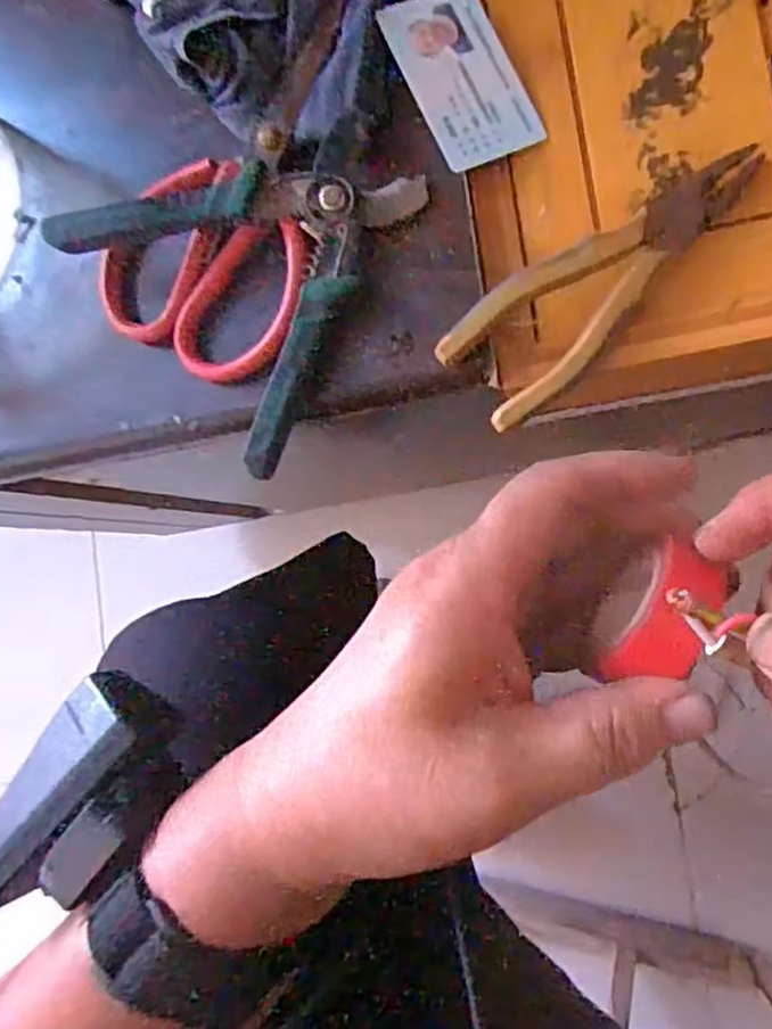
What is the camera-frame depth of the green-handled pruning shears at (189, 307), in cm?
37.2
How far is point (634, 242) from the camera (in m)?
0.332
